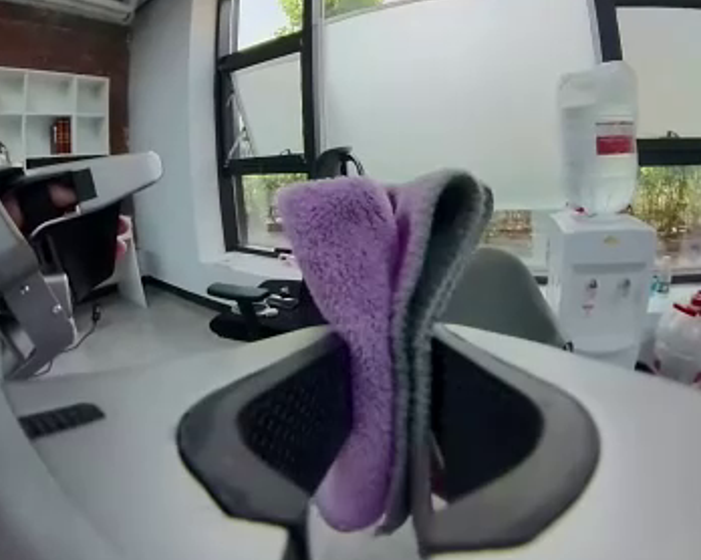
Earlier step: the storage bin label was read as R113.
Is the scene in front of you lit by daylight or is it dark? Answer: Lit by daylight
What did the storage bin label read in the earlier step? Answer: R113
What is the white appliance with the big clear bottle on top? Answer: A water dispenser
Distance of point (317, 240) from the lens? Answer in m. Just the number. Answer: 0.10
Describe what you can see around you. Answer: A purple and grey fuzzy cloth is held in the gripper above a white table. Behind it is an office-like room with chairs, dark-framed windows and a water dispenser with a large bottle on top. White shelves stand against a brick wall on the left.
Depth estimate for the cloth at (373, 278), please. Answer in m. Just the number. Answer: 0.10
